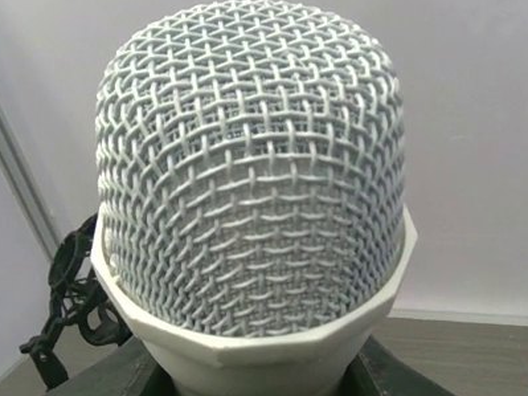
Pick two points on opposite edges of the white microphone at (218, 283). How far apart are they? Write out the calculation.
Actual size ~ 4.4 cm
Edge pixels: (102, 283), (398, 283)
Size in pixels = 398 - 102 = 296 px
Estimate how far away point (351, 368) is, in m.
0.10
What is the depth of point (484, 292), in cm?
69.5
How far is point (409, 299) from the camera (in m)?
0.75
